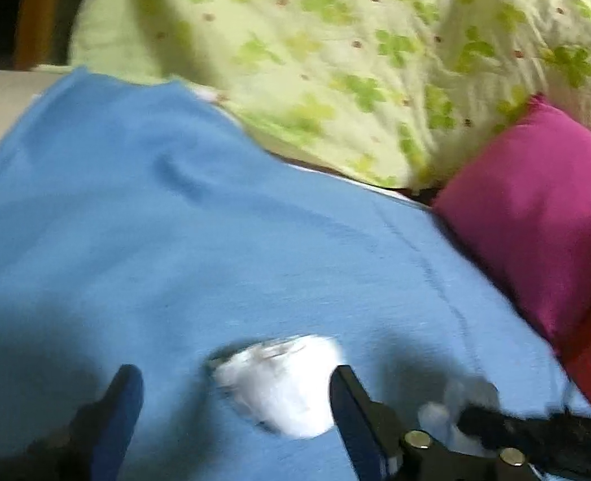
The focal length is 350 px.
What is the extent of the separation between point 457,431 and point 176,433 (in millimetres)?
162

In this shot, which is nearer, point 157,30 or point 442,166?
point 157,30

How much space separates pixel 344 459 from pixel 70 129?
41.7 cm

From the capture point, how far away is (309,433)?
159 millimetres

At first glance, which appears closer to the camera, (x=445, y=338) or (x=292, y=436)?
(x=292, y=436)

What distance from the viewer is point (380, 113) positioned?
0.741 metres

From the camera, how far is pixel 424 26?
2.351 feet

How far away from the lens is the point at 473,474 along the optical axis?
0.064 meters

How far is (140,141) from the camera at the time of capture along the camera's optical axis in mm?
366

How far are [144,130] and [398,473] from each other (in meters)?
0.412

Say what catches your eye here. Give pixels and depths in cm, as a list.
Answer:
- white wad [280, 383]: 15.7 cm
- blue blanket [122, 233]: 26.3 cm

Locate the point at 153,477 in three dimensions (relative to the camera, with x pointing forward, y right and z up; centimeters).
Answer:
(12.3, -6.2, -11.0)

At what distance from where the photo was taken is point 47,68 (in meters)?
0.472

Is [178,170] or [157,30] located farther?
[157,30]

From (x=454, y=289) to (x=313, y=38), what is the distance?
617 mm

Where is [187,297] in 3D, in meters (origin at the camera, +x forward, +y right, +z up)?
(0.230, -0.075, -0.039)

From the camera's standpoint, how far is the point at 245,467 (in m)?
0.146

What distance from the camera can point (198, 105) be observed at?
0.432m
